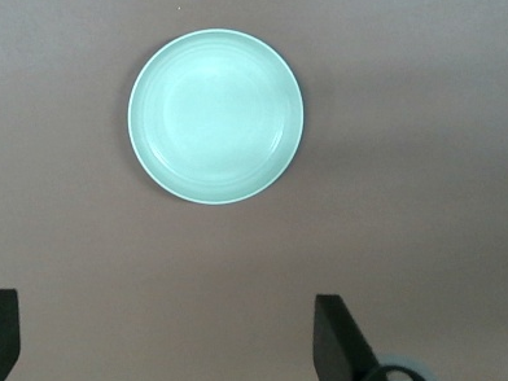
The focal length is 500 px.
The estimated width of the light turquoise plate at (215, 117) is eighteen centimetres.
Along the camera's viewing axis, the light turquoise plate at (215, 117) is fifty-three centimetres out.
